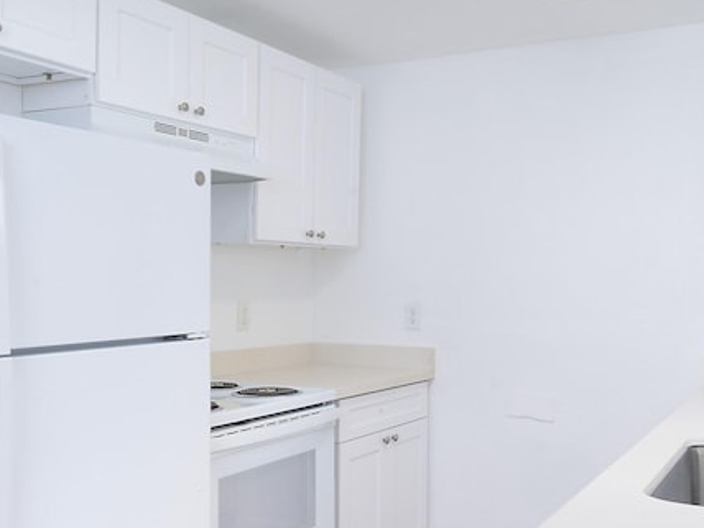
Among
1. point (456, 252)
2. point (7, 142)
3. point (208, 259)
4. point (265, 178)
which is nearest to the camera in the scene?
point (7, 142)

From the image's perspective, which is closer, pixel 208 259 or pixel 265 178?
pixel 208 259

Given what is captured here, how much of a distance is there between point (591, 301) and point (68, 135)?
2.18 meters

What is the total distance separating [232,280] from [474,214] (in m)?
1.08

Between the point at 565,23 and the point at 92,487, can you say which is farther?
the point at 565,23

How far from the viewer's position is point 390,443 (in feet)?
10.5

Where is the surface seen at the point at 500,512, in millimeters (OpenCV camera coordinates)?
(638, 1065, 3379)

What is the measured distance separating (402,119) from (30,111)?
5.62ft

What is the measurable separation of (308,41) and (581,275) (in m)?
1.50

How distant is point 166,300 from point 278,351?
1.59m

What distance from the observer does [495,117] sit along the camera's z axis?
346 cm

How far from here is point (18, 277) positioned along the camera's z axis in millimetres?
1670

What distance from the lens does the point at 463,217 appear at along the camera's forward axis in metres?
3.52

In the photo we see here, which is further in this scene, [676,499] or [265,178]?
[265,178]

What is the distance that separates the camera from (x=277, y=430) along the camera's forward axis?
8.13 feet

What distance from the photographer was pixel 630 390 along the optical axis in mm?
3127

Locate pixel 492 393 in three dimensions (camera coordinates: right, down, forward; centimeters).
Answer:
(61, 56, 341)

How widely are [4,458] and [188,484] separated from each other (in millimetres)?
574

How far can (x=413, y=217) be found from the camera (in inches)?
143

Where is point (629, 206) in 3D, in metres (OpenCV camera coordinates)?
(1.11, -0.23, 3.16)

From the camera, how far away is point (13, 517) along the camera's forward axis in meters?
1.64

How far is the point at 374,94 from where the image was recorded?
3.74 m

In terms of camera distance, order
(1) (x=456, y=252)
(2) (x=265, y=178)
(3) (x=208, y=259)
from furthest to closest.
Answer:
(1) (x=456, y=252) → (2) (x=265, y=178) → (3) (x=208, y=259)
